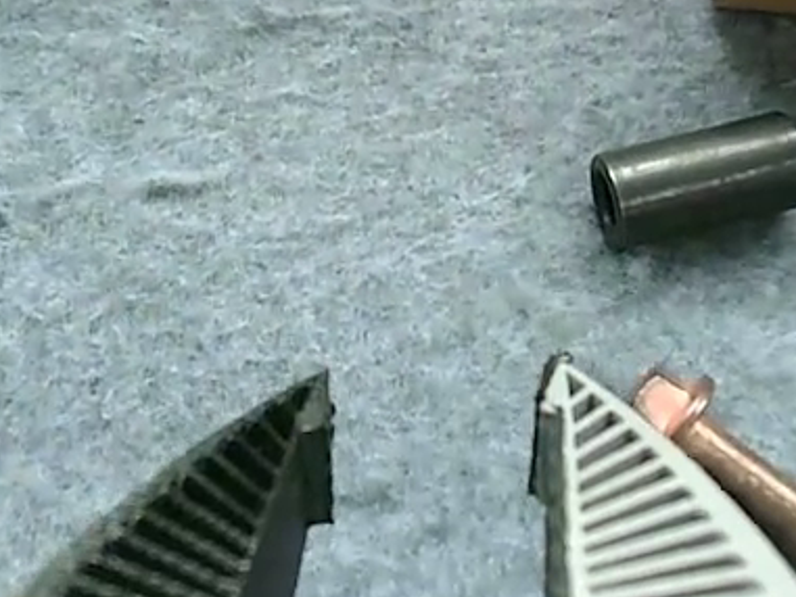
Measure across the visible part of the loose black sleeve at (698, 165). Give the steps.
Actual size ≈ 1.7 cm
Edge pixels: (691, 131), (712, 223)
Apparent size = sqrt((712 - 691)^2 + (223 - 131)^2) = 94 px
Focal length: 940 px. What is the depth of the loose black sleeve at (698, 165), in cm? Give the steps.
Depth = focal length * actual size / apparent size = 940 * 1.7 / 94 = 17.0 cm
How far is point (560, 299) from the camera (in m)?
0.173
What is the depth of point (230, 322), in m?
0.178
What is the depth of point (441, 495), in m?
0.164
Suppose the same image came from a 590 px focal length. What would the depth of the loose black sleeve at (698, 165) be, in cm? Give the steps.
Depth = focal length * actual size / apparent size = 590 * 1.7 / 94 = 10.7 cm
